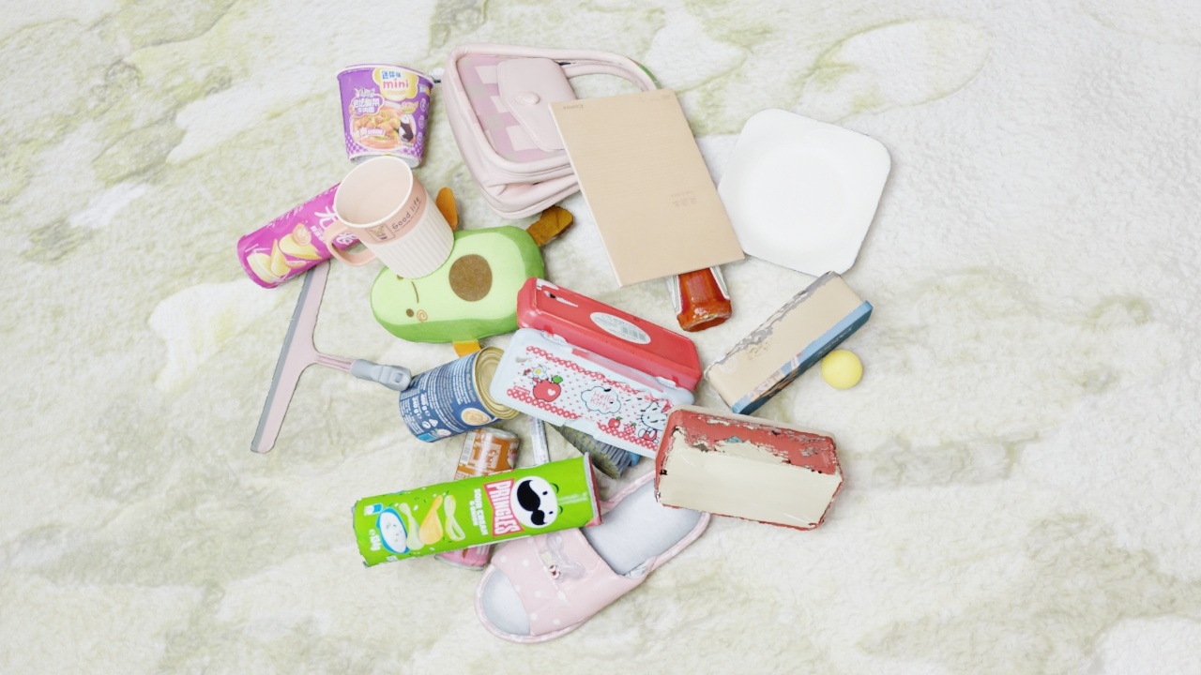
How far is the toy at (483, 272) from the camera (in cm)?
93.8
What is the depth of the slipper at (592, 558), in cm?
88.0
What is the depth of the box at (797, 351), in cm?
86.3
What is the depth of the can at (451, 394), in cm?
88.1
